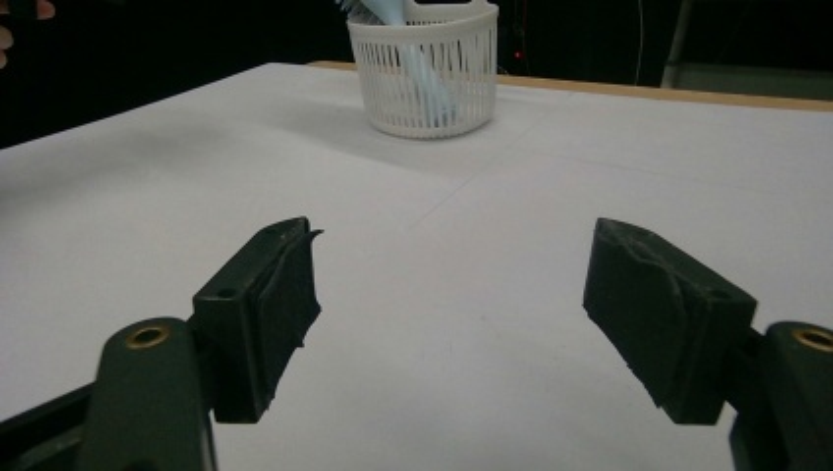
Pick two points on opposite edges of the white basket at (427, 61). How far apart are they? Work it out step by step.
True size ~ 11.6 cm
Edge pixels: (358, 69), (494, 69)
Size in the image = 494 - 358 = 136 px
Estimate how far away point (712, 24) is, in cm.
133.8
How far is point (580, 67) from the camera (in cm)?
157.6
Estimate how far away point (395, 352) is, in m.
0.188
